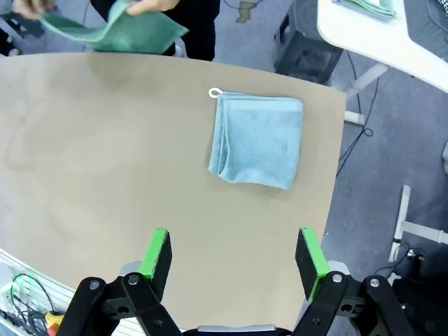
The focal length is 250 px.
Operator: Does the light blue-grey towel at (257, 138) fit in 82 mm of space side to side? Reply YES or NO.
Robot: NO
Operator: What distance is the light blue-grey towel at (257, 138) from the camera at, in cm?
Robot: The depth is 48.9 cm.
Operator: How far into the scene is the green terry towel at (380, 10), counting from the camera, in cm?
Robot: Roughly 48.0 cm from the viewpoint.
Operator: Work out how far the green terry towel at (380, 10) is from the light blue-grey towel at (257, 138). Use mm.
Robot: It's about 508 mm.
